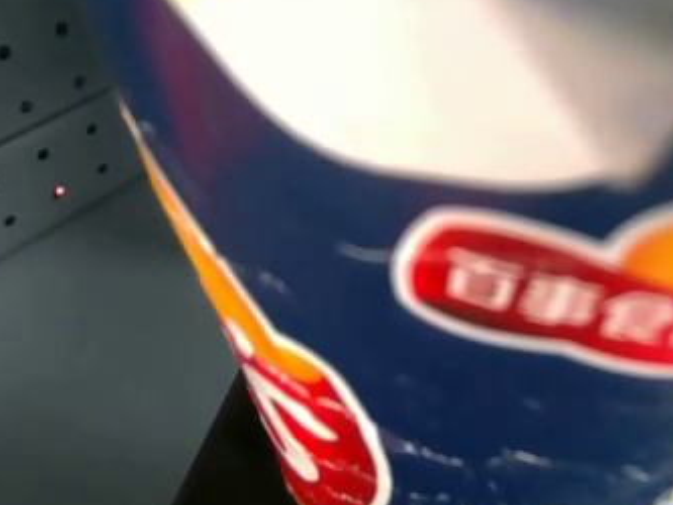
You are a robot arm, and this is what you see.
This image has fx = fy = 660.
Give me the direct distance from the spot at 5,320 to the spot at 172,251. I need it in cm.
7.8 centimeters
What's the distance from my viewpoint to the spot at 55,71 in cm?
28.7 centimeters
Is the spot at 172,251 more distant from the camera than 20 centimeters?
yep
How far off is the spot at 124,342 from whoever took this picture in cm?
29.3 centimeters
Taking depth into account, what's the distance between the spot at 61,116 and the spot at 124,342 in cm?
10.2 centimeters
From where this photo was taken, how far away is the spot at 43,285 in cm?
30.9 centimeters
